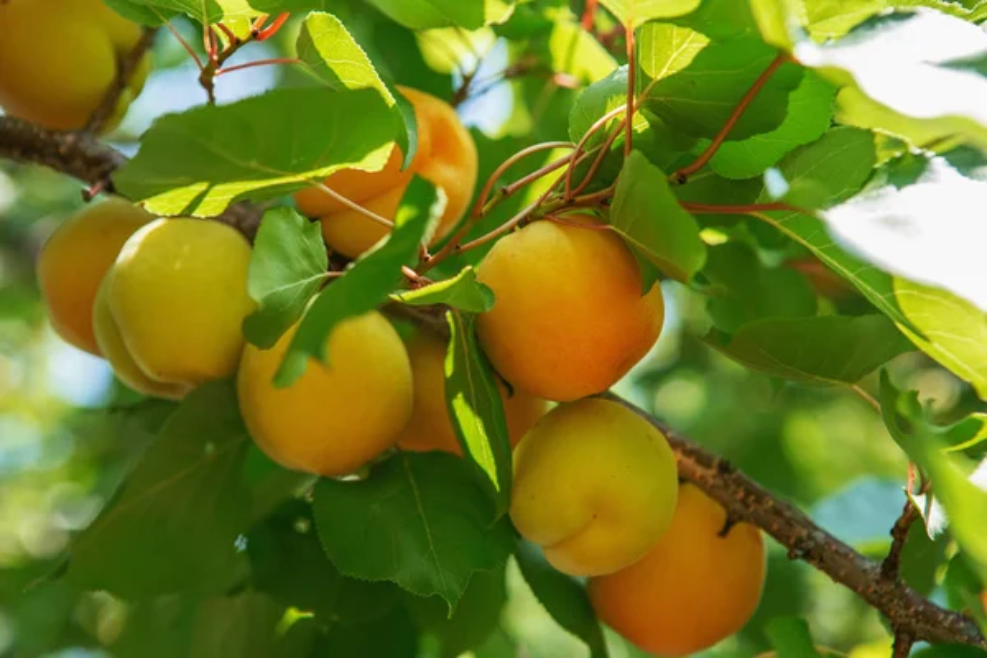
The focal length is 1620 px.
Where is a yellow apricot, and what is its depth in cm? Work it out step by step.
Location: (566, 310)
Opposite edges: (497, 242), (629, 369)
Size in the image = sqrt((629 - 497)**2 + (369 - 242)**2) = 183 px
Actual size ~ 4.7 cm
Depth = focal length * actual size / size in the image = 1620 * 4.7 / 183 = 41.6 cm
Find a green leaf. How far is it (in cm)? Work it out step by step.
Location: (255, 148)
Opposite edges: (114, 181), (390, 119)
Size in the image = sqrt((390 - 114)**2 + (181 - 119)**2) = 283 px
Actual size ~ 6.9 cm
Depth = focal length * actual size / size in the image = 1620 * 6.9 / 283 = 39.5 cm
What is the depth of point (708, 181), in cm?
42.6
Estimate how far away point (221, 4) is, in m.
0.43
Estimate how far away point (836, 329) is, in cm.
42.8
